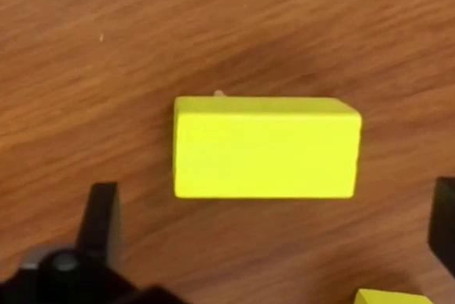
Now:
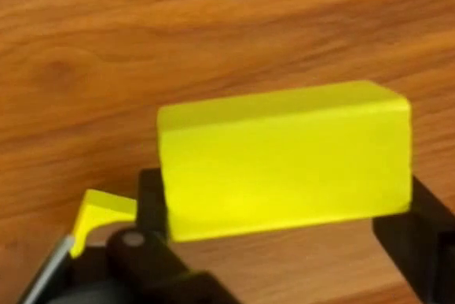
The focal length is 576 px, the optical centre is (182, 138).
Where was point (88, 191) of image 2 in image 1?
[359, 291]
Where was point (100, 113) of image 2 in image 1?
[362, 213]
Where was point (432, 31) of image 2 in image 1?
out of view
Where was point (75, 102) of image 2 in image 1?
[337, 206]
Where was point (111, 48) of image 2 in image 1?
[368, 148]
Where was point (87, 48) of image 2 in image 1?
hidden
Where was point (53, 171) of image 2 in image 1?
[319, 276]
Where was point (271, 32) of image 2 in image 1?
out of view
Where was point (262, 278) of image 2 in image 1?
out of view
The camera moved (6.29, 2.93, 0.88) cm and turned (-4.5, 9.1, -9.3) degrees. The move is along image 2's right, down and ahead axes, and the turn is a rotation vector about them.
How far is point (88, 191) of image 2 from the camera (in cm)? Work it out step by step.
Same point in image 1: (359, 291)
Lens distortion: small
Corrected for the turn = (359, 291) rotated by (4.5, -9.1, 9.3) degrees = (239, 257)
Disparity in x = 239 - 88 = 151 px
Pixels from centre = 239 - 182 = 57 px
Depth = (focal length * move right - pixels from centre * move ahead) / disparity = (576 * 6.29 - 57 * 0.88) / 151 = (3623.04 - 50.16) / 151 = 3572.88 / 151 = 23.7 cm
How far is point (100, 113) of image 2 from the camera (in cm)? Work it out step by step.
Same point in image 1: (362, 213)
Lens distortion: small
Corrected for the turn = (362, 213) rotated by (4.5, -9.1, 9.3) degrees = (255, 185)
Disparity in x = 255 - 100 = 155 px
Pixels from centre = 255 - 182 = 73 px
Depth = (focal length * move right - pixels from centre * move ahead) / disparity = (576 * 6.29 - 73 * 0.88) / 155 = (3623.04 - 64.24) / 155 = 3558.8 / 155 = 23.0 cm
